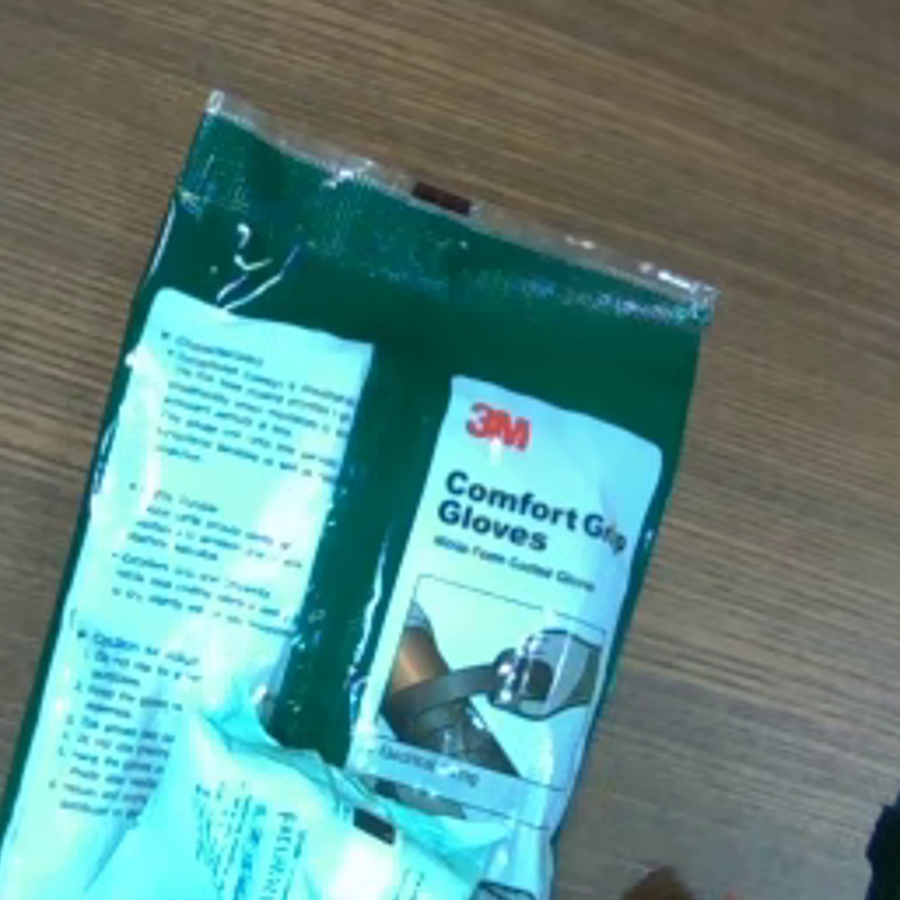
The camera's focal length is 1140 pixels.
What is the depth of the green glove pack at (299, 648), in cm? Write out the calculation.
True size: about 12.4 cm
Edge pixels: (63, 584), (591, 727)
Size in the image = sqrt((591 - 63)^2 + (727 - 584)^2) = 547 px
Depth = focal length * true size / size in the image = 1140 * 12.4 / 547 = 25.8 cm
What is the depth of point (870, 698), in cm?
29.1
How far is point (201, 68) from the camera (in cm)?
26.8
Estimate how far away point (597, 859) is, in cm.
27.4
